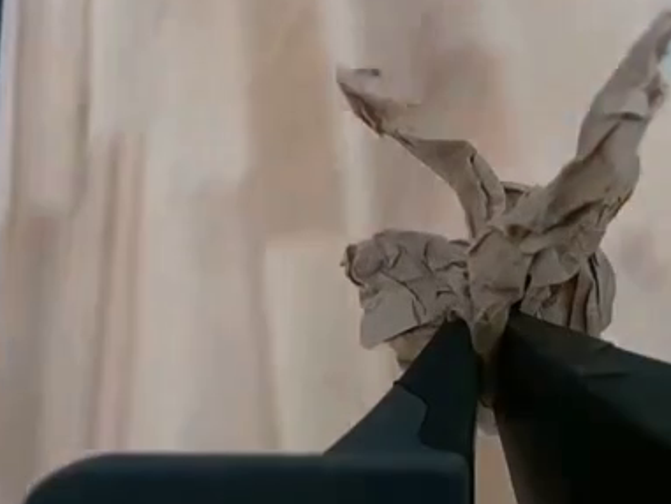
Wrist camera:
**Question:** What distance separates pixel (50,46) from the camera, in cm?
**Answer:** 33.9 centimeters.

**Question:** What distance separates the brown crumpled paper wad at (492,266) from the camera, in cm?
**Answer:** 11.0 centimeters.

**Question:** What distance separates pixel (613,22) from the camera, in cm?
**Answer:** 27.5 centimeters.

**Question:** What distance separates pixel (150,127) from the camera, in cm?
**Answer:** 31.1 centimeters.

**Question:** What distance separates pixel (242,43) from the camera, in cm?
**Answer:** 31.5 centimeters.

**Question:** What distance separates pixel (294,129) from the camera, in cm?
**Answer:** 29.4 centimeters.

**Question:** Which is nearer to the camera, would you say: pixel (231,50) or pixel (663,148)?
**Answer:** Pixel (663,148).

